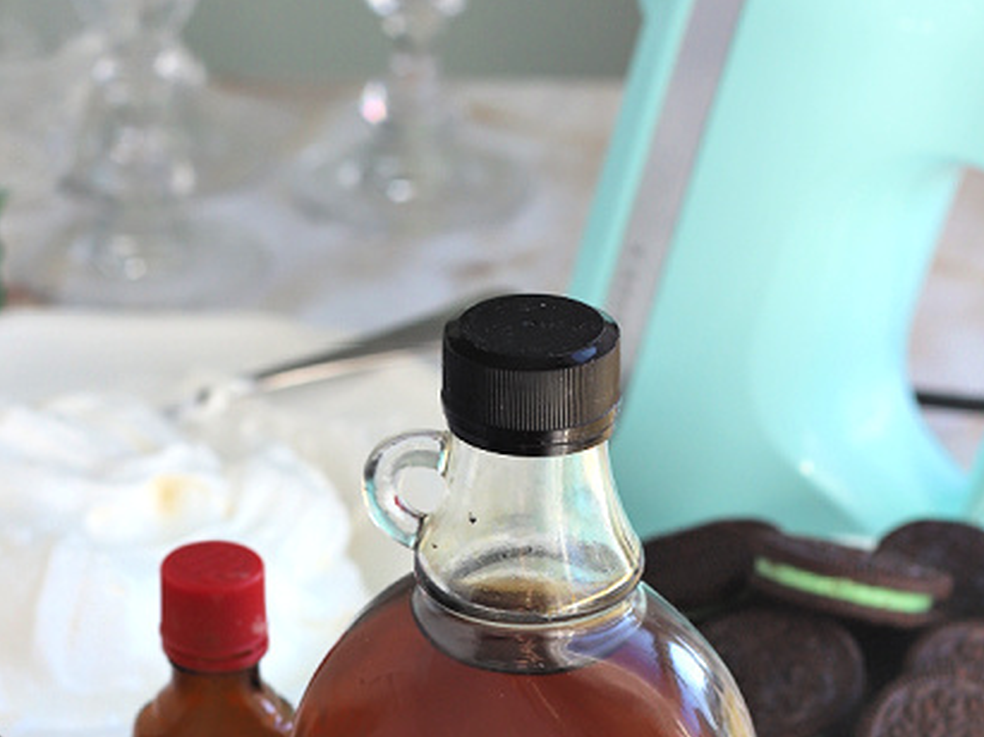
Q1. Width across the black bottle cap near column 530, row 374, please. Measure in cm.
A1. Approx. 3 cm

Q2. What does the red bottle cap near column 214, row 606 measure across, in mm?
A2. Approx. 23 mm

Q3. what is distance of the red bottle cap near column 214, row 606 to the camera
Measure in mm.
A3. Approx. 733 mm

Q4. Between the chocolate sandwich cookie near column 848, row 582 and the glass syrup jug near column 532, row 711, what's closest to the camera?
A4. The glass syrup jug

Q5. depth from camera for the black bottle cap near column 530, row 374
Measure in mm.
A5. Approx. 622 mm

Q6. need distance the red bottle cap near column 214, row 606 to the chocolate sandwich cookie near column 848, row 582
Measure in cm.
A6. Approx. 19 cm

